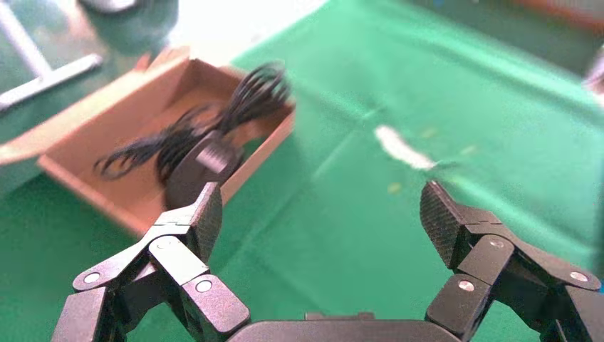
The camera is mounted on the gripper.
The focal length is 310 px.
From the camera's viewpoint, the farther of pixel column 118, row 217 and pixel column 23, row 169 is pixel column 23, row 169.
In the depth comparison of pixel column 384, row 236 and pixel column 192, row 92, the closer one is pixel column 384, row 236.
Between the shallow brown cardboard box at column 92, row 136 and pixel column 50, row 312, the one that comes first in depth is pixel column 50, row 312.
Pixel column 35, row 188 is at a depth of 356mm.
